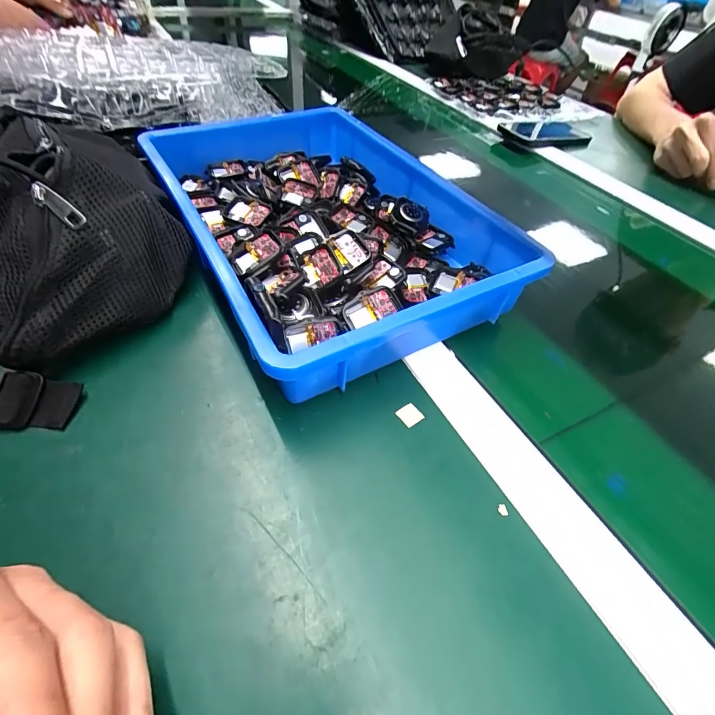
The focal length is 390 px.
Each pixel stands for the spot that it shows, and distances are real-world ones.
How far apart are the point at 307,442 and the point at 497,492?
12.8cm

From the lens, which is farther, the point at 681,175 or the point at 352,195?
the point at 681,175

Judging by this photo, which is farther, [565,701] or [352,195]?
[352,195]

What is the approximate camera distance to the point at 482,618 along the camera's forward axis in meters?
0.198

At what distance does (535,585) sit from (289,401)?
0.185 meters

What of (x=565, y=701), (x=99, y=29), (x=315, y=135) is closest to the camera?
(x=565, y=701)

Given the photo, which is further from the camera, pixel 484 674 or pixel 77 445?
pixel 77 445

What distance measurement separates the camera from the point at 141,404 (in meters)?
0.277

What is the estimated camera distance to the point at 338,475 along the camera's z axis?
25.0cm

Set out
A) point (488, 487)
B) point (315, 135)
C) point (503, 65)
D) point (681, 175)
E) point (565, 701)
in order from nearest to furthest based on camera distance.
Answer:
1. point (565, 701)
2. point (488, 487)
3. point (315, 135)
4. point (681, 175)
5. point (503, 65)

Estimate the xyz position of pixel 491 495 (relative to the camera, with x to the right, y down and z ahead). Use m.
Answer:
(0.085, 0.087, 0.245)

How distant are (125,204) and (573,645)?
1.304 ft

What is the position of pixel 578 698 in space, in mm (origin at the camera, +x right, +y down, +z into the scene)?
(103, 159, 180)

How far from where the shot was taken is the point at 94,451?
250 millimetres

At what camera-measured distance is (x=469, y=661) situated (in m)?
0.187

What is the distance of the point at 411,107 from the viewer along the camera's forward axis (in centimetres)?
130.5

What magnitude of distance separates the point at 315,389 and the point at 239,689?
6.46 inches

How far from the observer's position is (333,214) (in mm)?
380

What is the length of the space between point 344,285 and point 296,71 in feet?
3.917

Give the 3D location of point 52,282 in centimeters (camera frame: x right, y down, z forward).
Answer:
(-20.7, -5.1, 26.2)

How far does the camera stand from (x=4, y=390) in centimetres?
25.5

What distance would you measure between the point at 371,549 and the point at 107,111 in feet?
1.695

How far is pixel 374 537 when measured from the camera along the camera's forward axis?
0.226 m
